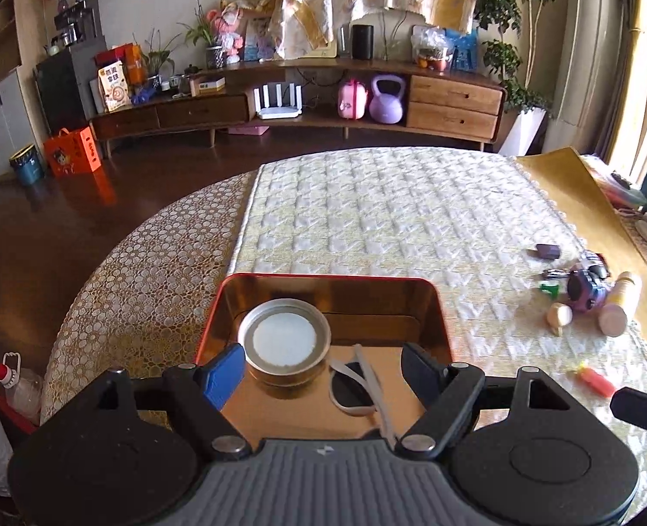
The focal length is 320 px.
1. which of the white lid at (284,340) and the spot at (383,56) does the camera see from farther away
The spot at (383,56).
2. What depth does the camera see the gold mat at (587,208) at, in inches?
19 in.
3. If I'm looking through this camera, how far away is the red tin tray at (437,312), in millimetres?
249 mm.
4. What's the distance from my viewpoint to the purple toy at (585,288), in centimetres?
28 cm.
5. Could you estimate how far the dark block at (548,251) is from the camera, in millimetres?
365 mm.
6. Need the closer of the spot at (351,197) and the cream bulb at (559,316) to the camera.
The cream bulb at (559,316).
